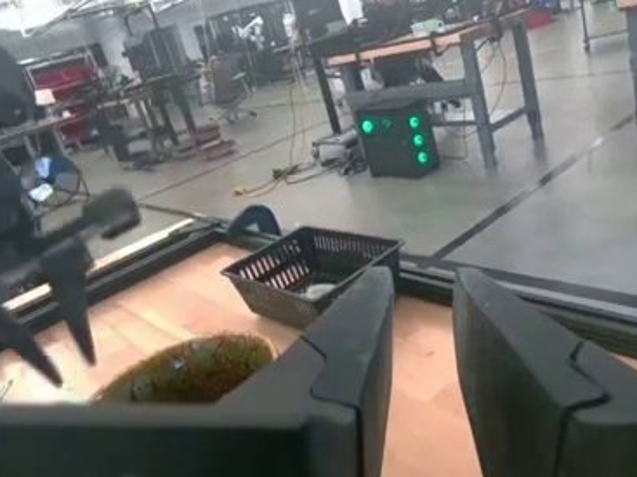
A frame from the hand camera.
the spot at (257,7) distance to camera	15.8ft
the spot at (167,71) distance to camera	16.0ft
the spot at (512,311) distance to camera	0.3ft
